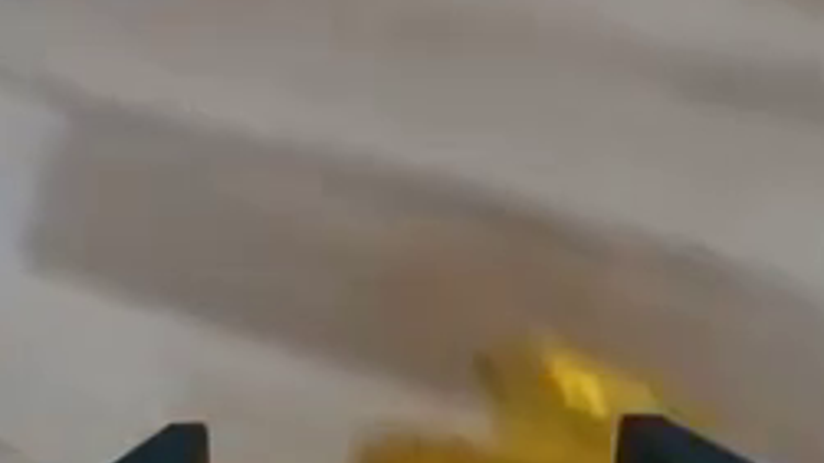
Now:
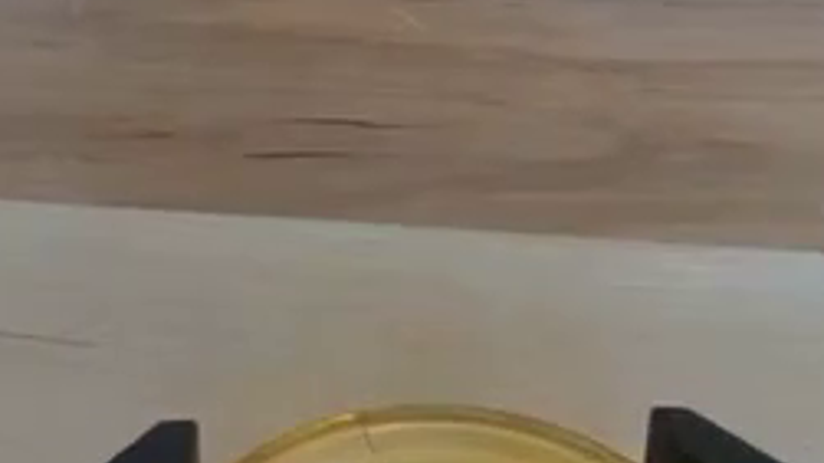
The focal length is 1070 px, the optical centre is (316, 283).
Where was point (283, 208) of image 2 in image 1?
[445, 393]
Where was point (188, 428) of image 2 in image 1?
on the gripper
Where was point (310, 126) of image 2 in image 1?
[467, 354]
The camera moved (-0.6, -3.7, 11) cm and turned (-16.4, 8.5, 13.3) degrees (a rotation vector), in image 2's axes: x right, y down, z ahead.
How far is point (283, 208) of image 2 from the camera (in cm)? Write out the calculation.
Match in image 1: (445, 393)
Lens distortion: small
Without the rotation = (445, 393) rotated by (16.4, -8.5, -13.3) degrees = (273, 72)
Disparity in y = 72 - 208 = -136 px
Pixels from centre = 72 - 283 = -211 px
Depth = (focal length * move down - pixels from centre * move ahead) / disparity = (1070 * (-3.7) - (-211) * 11) / (-136) = (-3959 - (-2321)) / (-136) = -1638 / (-136) = 12.0 cm
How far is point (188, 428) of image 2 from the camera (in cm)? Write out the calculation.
Match in image 1: it moves with the camera, so can't triangulate
Estimated depth: about 10.4 cm
